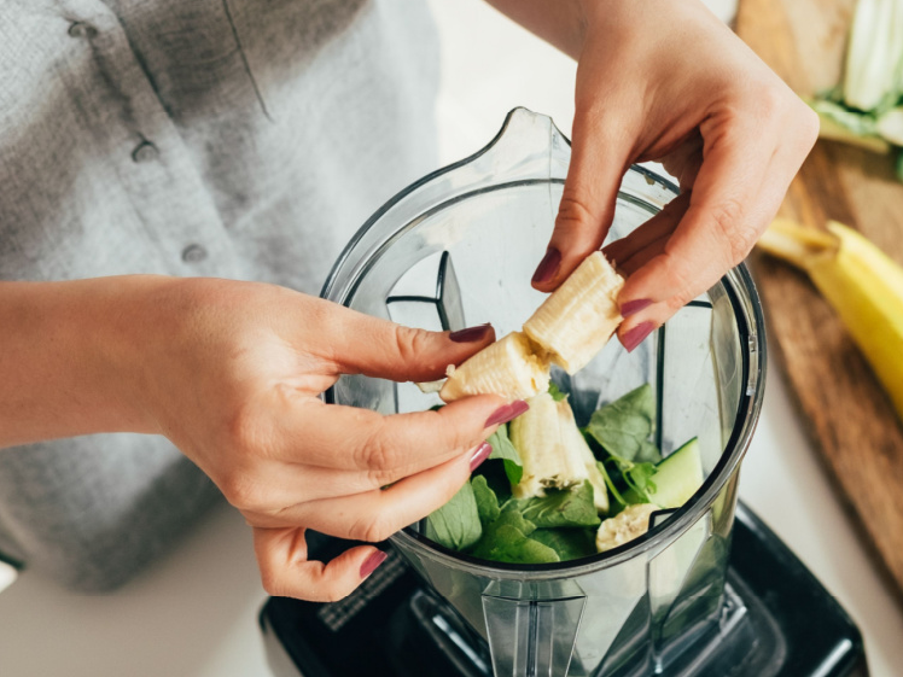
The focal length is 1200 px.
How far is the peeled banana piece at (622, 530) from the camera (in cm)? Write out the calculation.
Edge pixels: (595, 542), (656, 508)
Actual span ≈ 3.7 cm
Span in pixels = sqrt((656 - 595)^2 + (542 - 508)^2) = 70 px
Depth = focal length * actual span / span in pixels = 1200 * 3.7 / 70 = 63.4 cm
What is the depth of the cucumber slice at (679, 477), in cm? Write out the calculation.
Edge pixels: (699, 449), (649, 500)
Actual span ≈ 4.1 cm
Span in pixels = sqrt((699 - 649)^2 + (500 - 449)^2) = 71 px
Depth = focal length * actual span / span in pixels = 1200 * 4.1 / 71 = 69.3 cm
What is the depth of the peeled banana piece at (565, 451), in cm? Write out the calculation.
Edge pixels: (542, 393), (542, 493)
Actual span ≈ 5.6 cm
Span in pixels = 493 - 393 = 100 px
Depth = focal length * actual span / span in pixels = 1200 * 5.6 / 100 = 67.2 cm
